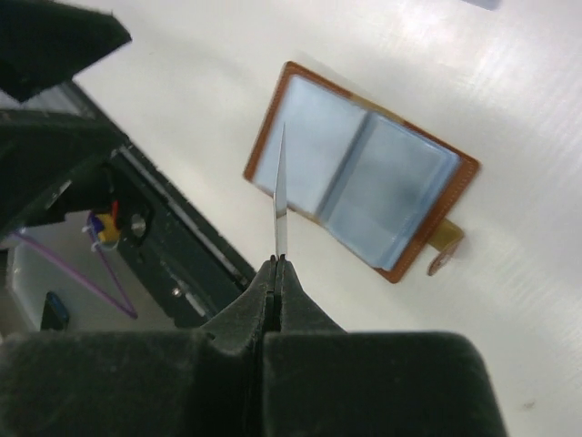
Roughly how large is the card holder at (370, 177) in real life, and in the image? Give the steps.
Actual size ≈ 17.1 cm
Edge pixels: (263, 125), (463, 237)
Size in pixels = √((463 − 263)² + (237 − 125)²) = 229 px
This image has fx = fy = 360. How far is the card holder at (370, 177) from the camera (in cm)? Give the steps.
Depth = focal length × actual size ÷ size in pixels = 360 × 17.1 ÷ 229 = 26.9 cm
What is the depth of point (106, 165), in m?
0.471
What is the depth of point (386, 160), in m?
0.244
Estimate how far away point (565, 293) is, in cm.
20.5
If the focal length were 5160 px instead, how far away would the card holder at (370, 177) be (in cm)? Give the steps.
Depth = focal length × actual size ÷ size in pixels = 5160 × 17.1 ÷ 229 = 385.3 cm
